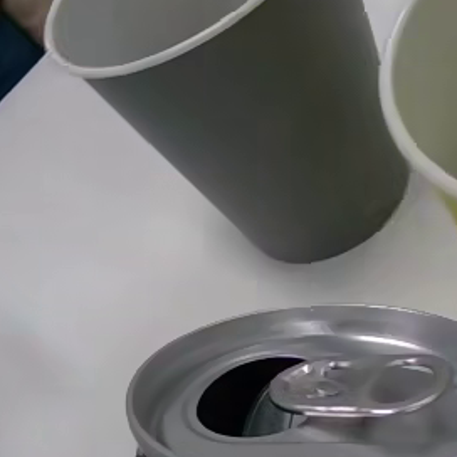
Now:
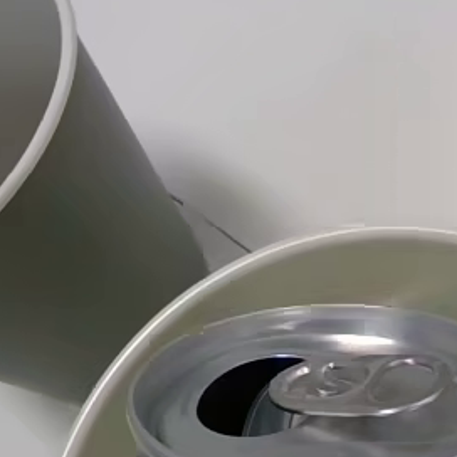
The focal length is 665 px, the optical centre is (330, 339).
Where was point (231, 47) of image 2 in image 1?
[396, 2]
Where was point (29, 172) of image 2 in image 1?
out of view
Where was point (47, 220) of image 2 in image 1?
out of view
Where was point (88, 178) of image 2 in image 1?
out of view
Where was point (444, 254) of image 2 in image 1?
out of view
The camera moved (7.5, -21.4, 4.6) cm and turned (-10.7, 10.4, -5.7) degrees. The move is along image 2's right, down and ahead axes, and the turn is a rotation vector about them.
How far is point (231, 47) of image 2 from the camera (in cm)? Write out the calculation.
Same point in image 1: (396, 2)
Lens distortion: small
Corrected for the turn = (396, 2) rotated by (10.7, -10.4, 5.7) degrees = (319, -166)
Parallax in y = -166 - 47 = -213 px
Pixels from centre = -166 - 339 = -505 px
Depth = (focal length * move down - pixels from centre * move ahead) / parallax = (665 * (-21.4) - (-505) * 4.6) / (-213) = (-14231 - (-2323)) / (-213) = -11908 / (-213) = 55.9 cm
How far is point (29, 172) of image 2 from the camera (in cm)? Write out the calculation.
Same point in image 1: out of view, so can't triangulate
Estimated depth ≈ 25.5 cm
